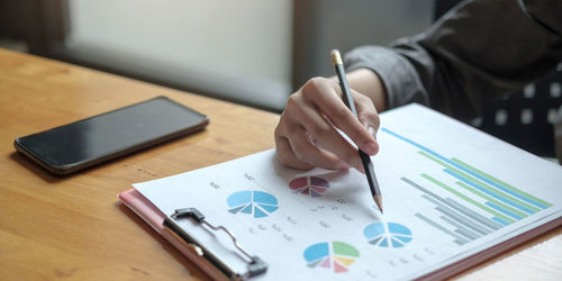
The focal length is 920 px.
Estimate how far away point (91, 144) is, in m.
0.774
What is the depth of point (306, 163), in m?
0.732
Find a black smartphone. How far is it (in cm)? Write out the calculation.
Pixel: (110, 135)
Edge pixels: (18, 151), (207, 117)
Apparent span = sqrt((207 - 18)**2 + (151 - 117)**2) = 192 px
Real span ~ 16.6 cm
Distance = focal length * real span / apparent span = 920 * 16.6 / 192 = 79.5 cm
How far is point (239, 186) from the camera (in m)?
0.701
